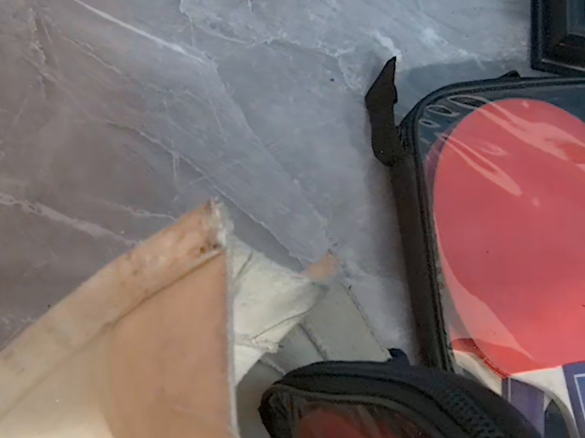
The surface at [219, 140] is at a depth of 0.353 m.
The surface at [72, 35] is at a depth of 0.355 m.
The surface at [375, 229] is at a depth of 0.356 m.
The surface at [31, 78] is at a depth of 0.343 m.
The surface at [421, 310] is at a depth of 0.339 m.
